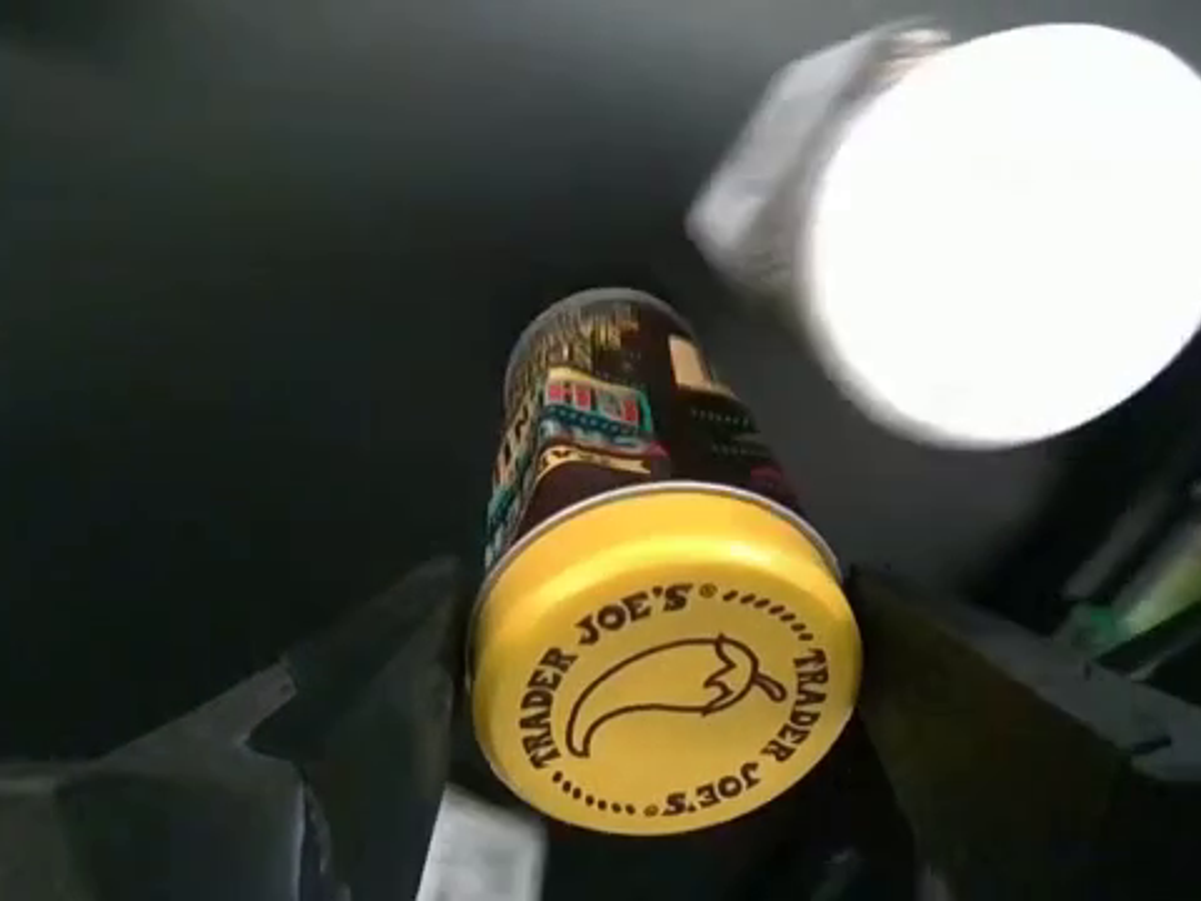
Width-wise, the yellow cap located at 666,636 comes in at 4.5 cm.
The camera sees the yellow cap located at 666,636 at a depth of 9.1 cm.
